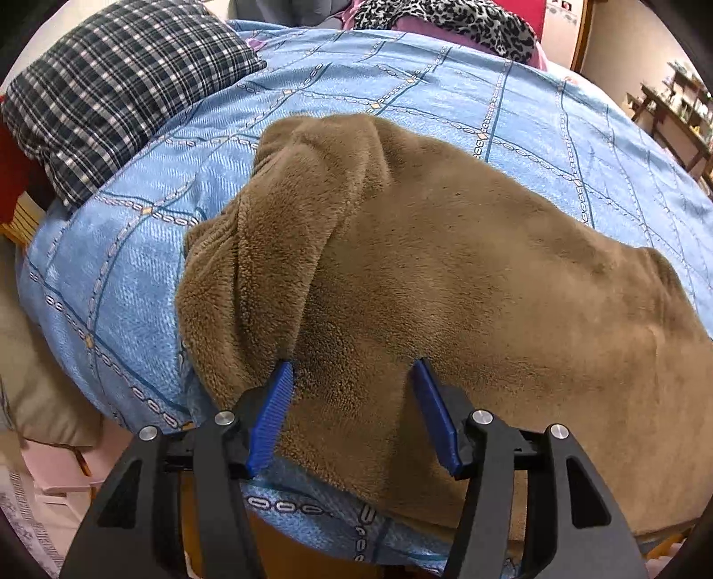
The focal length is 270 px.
Please report the distance between the lens and the point at x=478, y=214. In cm, please. Tell me briefly.
Answer: The z-distance from the camera to the point at x=478, y=214 is 14.4 cm.
Depth of the point at x=484, y=201 from the viewer? In cm, please. Tell me briefly.
Answer: In this image, the depth of the point at x=484, y=201 is roughly 14.7 cm.
please estimate depth for the point at x=161, y=369
In cm, please. Tell me briefly.
Answer: The estimated depth of the point at x=161, y=369 from the camera is 13.3 cm.
